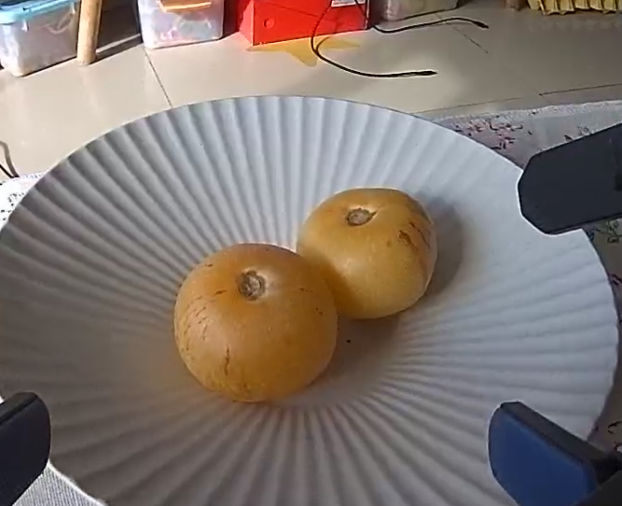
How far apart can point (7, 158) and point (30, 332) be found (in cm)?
74.7

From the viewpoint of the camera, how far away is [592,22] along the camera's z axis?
1329 millimetres

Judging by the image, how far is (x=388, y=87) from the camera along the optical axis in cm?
104.2

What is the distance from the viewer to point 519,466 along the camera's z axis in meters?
0.118

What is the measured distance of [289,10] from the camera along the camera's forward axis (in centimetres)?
110.6

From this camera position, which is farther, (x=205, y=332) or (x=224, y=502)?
(x=205, y=332)

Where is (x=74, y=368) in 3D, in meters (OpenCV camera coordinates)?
(-0.068, 0.034, 0.192)

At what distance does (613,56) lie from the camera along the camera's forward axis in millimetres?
1216

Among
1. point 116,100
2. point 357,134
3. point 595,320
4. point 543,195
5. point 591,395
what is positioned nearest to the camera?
point 543,195

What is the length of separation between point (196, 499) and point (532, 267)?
0.140 metres

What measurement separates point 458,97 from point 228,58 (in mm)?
370

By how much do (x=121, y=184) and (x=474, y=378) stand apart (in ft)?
0.474

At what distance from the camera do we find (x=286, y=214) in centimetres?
27.3

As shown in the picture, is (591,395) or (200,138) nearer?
(591,395)

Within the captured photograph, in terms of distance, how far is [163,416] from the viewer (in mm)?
192

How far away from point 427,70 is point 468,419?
967mm

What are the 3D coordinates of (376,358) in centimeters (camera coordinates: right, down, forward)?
(2.2, 3.5, 23.4)

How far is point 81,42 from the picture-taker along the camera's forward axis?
3.400 ft

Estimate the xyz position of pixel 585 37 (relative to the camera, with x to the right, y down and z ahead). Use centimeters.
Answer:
(54.9, -42.3, 126.1)

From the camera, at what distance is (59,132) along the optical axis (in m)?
0.909

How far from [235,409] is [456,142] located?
5.60 inches

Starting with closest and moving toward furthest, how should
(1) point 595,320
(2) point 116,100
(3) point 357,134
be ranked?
(1) point 595,320, (3) point 357,134, (2) point 116,100
